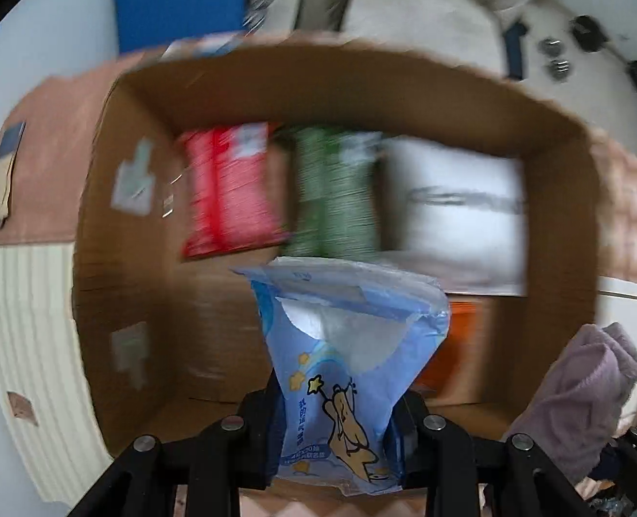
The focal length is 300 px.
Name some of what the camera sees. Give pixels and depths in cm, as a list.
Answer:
- blue tissue pack (348,367): 8.1 cm
- white pack (459,211): 17.6 cm
- green pack (336,197): 19.2 cm
- open cardboard box (135,231): 19.1 cm
- red pack (231,192): 19.9 cm

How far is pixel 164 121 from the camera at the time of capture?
193 mm

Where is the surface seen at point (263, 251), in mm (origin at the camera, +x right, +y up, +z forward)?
(-43, 6, 228)

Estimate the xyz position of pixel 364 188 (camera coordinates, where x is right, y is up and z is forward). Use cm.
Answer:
(3.1, 4.8, 19.6)

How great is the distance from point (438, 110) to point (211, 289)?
22.4 cm

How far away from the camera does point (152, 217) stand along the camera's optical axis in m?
0.21

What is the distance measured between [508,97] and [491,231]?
0.10 metres

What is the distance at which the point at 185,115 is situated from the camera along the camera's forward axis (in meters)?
0.19

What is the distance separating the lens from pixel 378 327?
7.7 centimetres

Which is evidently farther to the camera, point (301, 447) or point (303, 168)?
point (303, 168)

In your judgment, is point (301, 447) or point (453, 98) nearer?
point (301, 447)

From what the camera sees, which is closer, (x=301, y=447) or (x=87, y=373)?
(x=301, y=447)

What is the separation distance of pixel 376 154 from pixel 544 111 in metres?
0.13

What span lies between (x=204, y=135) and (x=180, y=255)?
10.2cm

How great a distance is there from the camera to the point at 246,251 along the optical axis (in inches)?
9.01

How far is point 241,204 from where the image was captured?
200 millimetres

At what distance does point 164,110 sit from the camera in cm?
17.9

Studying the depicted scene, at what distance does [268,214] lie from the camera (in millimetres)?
209
